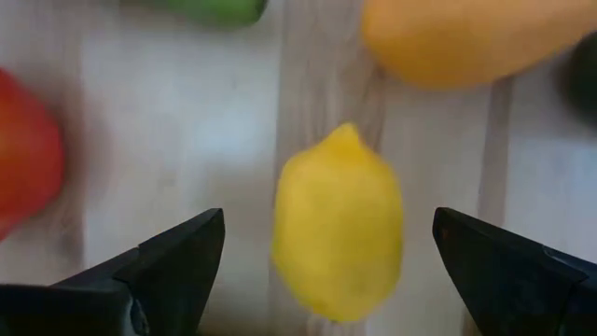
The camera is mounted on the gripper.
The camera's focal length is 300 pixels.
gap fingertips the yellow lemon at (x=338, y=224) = 0.4cm.
